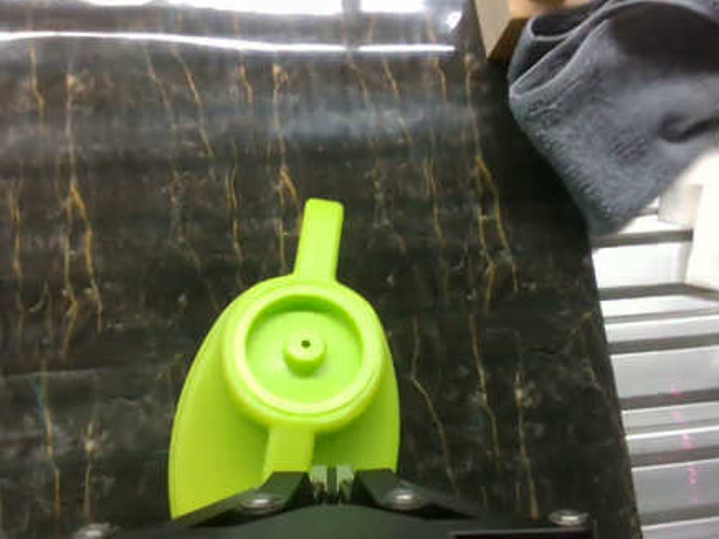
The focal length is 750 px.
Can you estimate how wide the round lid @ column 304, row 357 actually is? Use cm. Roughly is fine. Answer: around 7 cm
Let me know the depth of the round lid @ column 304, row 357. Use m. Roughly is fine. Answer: around 0.35 m
